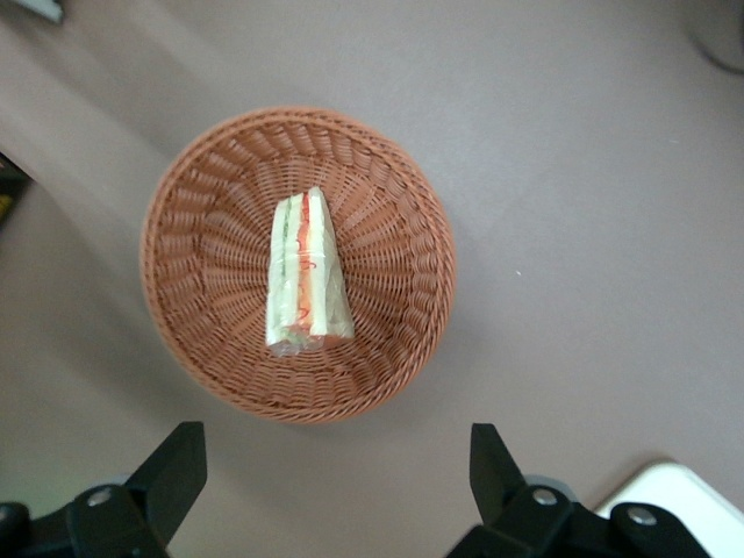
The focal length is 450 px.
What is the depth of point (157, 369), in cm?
50.3
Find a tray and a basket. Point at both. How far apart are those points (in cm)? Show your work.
Tray: at (686, 500), depth ≈ 47.8 cm
Basket: at (391, 231), depth ≈ 43.8 cm
Gap across the image ≈ 42.3 cm
Depth gap = 47.8 − 43.8 = 4.0 cm
Straight-line distance = √(gap across the image² + depth gap²) = √(42.3² + 4.0²) = 42.5 cm
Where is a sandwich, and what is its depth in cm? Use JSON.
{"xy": [303, 273], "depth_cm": 36.8}
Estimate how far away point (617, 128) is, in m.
0.413
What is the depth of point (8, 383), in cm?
52.2
